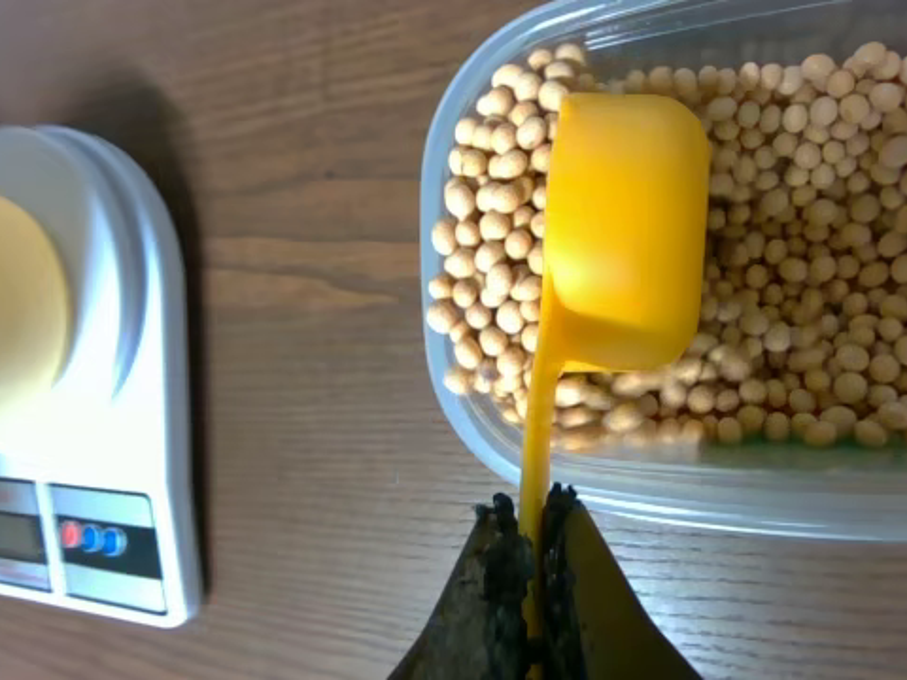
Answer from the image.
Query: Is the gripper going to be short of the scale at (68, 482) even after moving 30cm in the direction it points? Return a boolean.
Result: false
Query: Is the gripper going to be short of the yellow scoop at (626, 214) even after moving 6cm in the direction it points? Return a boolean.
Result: false
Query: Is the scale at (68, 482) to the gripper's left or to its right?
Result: left
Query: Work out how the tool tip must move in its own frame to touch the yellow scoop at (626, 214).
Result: right: 2.1cm, up: 4.4cm, forward: 4.5cm
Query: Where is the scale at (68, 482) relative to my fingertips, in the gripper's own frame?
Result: left: 20.0cm, down: 10.1cm, forward: 14.6cm
